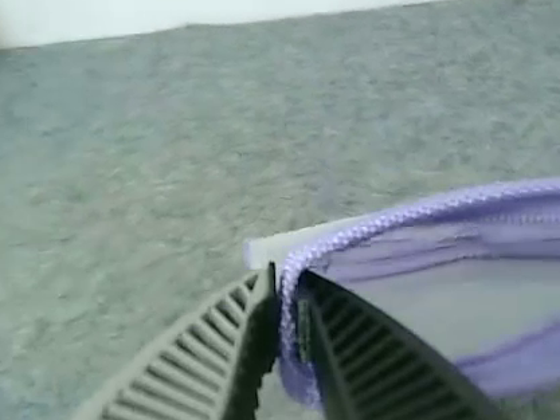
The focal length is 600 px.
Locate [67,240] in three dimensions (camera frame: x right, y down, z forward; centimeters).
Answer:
(-12.5, 1.8, 37.1)

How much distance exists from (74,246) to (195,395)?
29.5 centimetres

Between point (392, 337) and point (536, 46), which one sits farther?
point (536, 46)

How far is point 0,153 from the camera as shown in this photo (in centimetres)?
43.6

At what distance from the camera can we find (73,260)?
0.36 metres

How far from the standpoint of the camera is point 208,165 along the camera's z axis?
1.312ft

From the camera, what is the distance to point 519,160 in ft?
1.20

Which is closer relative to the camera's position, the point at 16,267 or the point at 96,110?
the point at 16,267

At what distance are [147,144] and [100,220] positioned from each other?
70 millimetres

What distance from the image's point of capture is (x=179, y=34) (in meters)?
0.51

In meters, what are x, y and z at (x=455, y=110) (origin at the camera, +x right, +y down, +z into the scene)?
(0.121, -0.068, 0.406)

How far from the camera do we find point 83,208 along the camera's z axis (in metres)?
0.39

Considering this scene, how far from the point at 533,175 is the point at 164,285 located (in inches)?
8.88

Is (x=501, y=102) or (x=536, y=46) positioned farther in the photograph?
(x=536, y=46)

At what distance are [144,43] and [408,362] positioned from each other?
46.4 cm

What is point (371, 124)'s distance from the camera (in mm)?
407

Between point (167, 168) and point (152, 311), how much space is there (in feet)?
0.36

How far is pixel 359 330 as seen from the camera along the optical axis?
0.11 meters

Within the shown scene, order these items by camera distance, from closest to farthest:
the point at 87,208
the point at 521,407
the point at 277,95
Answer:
1. the point at 521,407
2. the point at 87,208
3. the point at 277,95

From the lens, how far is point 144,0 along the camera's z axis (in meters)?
0.50

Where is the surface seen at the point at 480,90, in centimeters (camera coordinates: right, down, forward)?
(14.1, -8.4, 41.6)

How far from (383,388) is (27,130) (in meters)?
0.42

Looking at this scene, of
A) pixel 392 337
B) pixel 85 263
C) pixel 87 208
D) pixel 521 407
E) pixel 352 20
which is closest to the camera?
pixel 392 337
